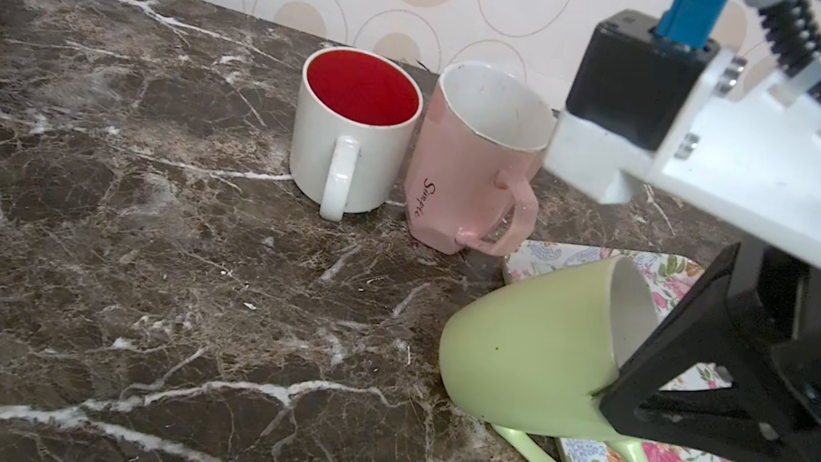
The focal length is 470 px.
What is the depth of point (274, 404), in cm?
26.0
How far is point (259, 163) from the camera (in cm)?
36.3
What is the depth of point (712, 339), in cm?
14.2
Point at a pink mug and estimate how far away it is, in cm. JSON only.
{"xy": [456, 215], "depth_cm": 31.1}
